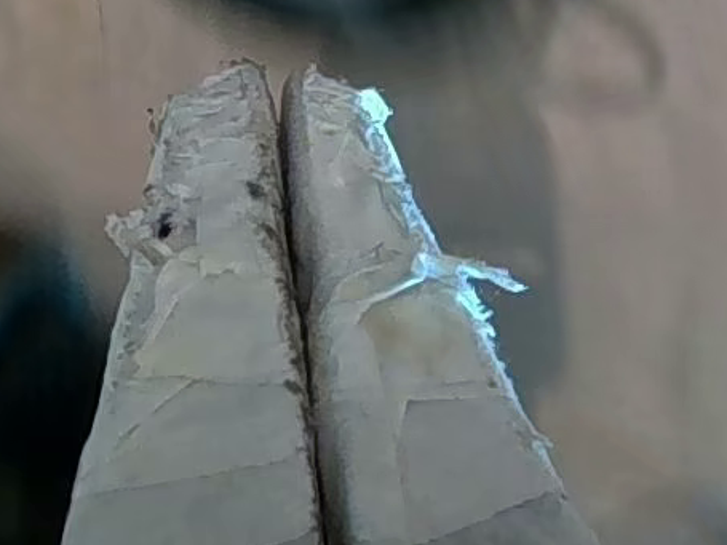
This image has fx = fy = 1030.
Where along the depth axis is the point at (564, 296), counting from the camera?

Approximately 53 centimetres.

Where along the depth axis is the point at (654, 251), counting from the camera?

Approximately 50 centimetres.

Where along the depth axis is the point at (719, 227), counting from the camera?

Approximately 49 centimetres.

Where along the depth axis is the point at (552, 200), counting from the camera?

Approximately 50 centimetres.

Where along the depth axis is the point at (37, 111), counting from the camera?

Approximately 53 centimetres.

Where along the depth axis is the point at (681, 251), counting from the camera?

Approximately 50 centimetres.

